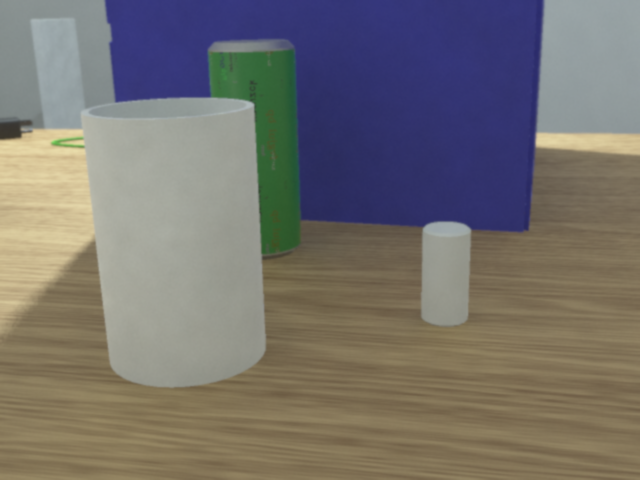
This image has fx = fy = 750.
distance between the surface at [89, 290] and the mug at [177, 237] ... 15.6 cm
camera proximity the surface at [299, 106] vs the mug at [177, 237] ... the mug at [177, 237]
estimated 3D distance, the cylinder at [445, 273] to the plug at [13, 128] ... 78.0 cm
